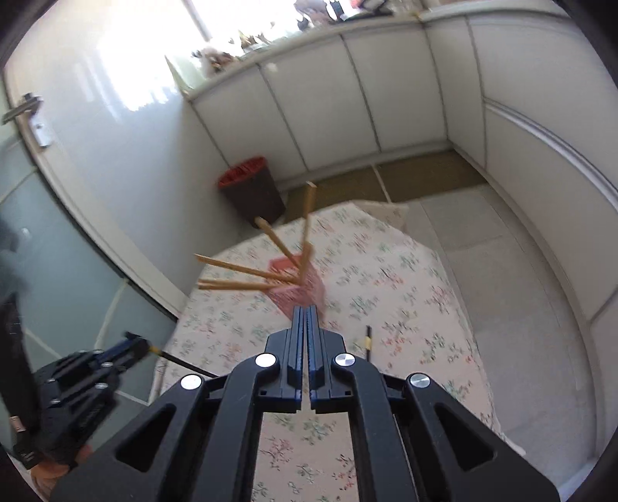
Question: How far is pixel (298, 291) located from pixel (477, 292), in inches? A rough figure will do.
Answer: 22 inches.

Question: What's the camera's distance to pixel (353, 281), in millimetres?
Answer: 446 millimetres.

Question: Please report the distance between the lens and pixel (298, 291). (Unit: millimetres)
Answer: 362 millimetres.

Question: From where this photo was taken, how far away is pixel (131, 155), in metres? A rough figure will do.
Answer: 0.60 metres.

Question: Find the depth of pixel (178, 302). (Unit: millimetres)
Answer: 593 millimetres.

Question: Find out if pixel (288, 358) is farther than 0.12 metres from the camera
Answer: Nope.

